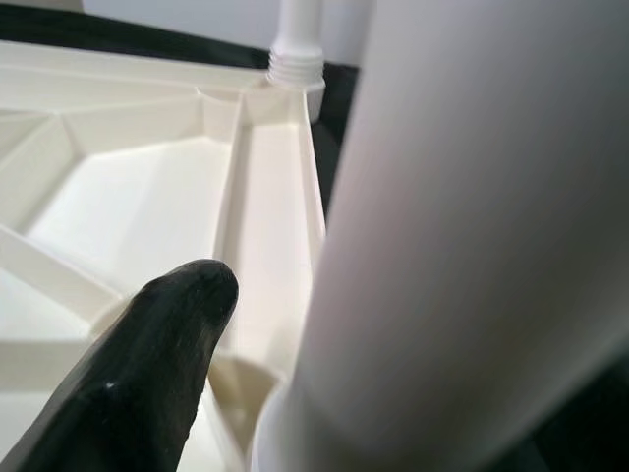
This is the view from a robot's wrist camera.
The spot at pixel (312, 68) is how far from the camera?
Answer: 33.9 centimeters, roughly.
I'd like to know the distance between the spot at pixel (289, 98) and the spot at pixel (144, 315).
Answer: Around 31.0 centimeters, point to point.
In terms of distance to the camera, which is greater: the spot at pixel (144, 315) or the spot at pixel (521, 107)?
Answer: The spot at pixel (144, 315).
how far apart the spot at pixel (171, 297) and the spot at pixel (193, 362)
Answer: About 1.3 centimeters.
